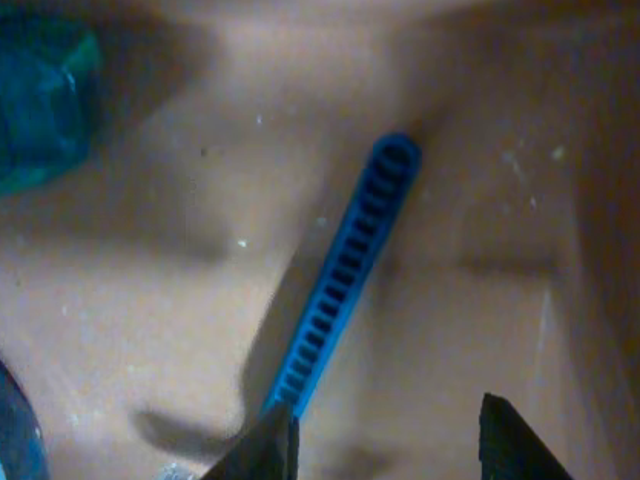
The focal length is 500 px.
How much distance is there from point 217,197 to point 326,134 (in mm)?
32

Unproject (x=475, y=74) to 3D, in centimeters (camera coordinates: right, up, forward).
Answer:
(3.6, 3.8, 11.2)

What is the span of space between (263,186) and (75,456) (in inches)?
4.03

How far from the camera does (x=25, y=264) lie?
140mm

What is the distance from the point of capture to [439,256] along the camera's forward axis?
125 mm

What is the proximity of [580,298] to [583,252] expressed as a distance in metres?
0.013

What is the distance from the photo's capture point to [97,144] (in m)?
0.129

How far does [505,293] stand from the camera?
0.125 meters

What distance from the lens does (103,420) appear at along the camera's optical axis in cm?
15.1

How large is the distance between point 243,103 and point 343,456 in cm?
10.1

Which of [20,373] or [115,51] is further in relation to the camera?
[20,373]

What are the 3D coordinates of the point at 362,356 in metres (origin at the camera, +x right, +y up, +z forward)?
(0.012, -0.032, 0.135)

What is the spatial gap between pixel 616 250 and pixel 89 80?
0.136 m

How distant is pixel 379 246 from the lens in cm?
12.6

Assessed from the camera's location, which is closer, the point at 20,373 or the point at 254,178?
the point at 254,178

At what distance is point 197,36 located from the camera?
119mm

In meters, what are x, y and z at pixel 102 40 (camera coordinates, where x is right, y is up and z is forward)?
(-0.051, 0.047, 0.122)

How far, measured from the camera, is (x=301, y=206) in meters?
0.126

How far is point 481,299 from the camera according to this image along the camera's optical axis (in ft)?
0.414

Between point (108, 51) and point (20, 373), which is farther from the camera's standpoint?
point (20, 373)

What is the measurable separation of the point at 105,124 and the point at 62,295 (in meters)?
0.049
